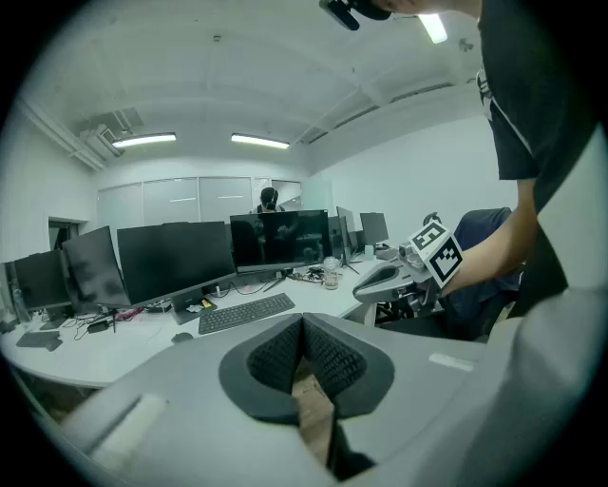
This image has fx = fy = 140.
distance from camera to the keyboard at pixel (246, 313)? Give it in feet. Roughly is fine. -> 2 feet
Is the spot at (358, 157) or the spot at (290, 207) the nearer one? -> the spot at (358, 157)
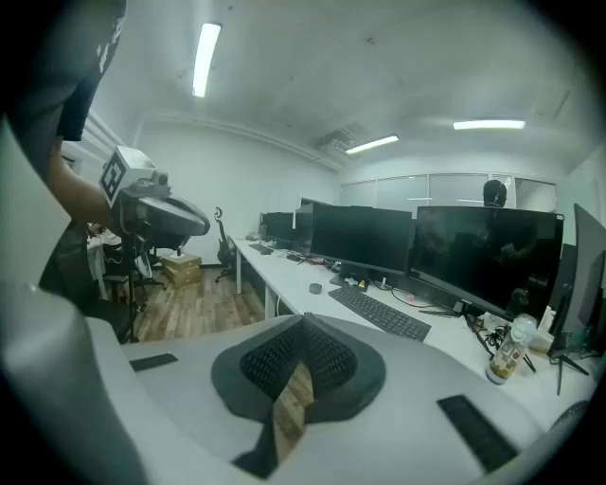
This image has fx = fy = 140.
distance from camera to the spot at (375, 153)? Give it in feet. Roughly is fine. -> 10 feet
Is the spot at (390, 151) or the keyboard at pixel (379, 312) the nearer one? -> the keyboard at pixel (379, 312)
